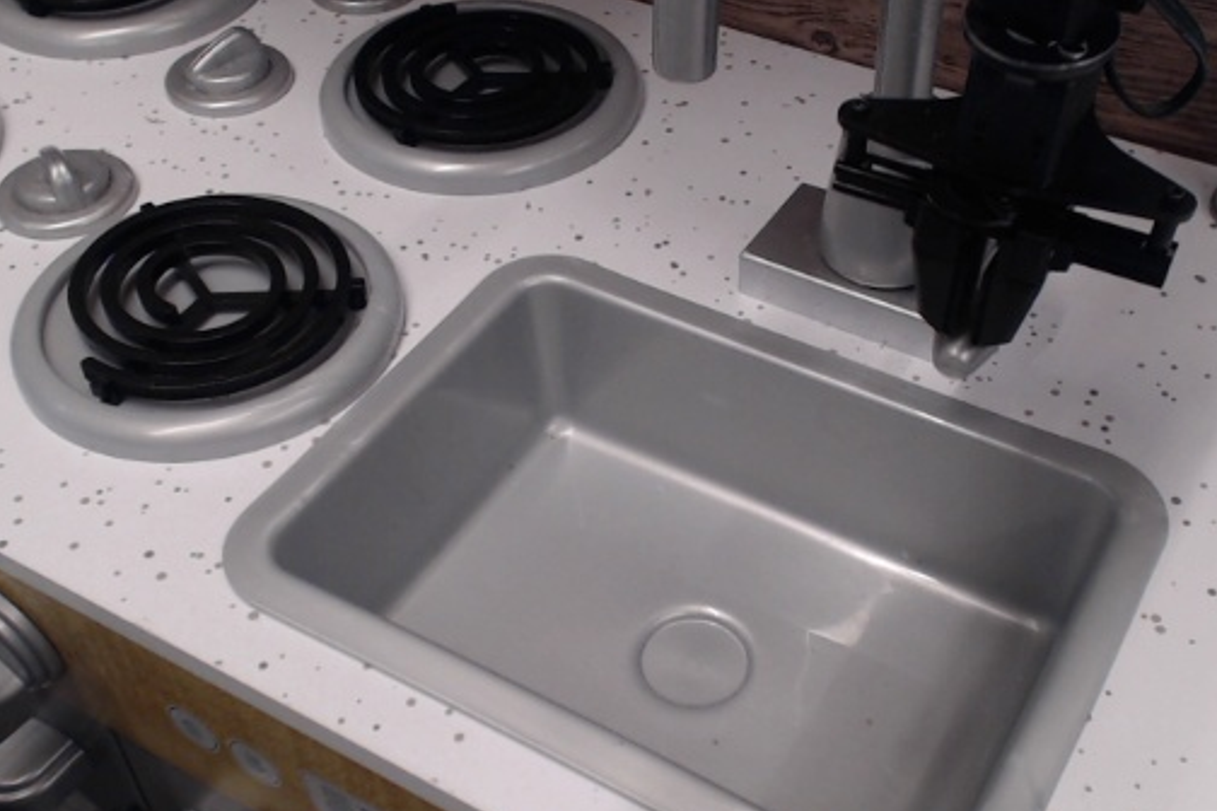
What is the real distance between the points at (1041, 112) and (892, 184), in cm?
5.9
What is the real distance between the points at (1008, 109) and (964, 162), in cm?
2.3
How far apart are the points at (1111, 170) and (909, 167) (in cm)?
6.0
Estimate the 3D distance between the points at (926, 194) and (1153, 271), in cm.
6.8
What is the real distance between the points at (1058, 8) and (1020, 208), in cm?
7.7
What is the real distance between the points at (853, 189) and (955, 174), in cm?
3.3
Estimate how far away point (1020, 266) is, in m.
0.42
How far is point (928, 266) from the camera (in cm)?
44.0
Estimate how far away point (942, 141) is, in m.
0.42
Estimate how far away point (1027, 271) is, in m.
0.42
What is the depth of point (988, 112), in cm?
39.5
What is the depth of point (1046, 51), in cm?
37.1
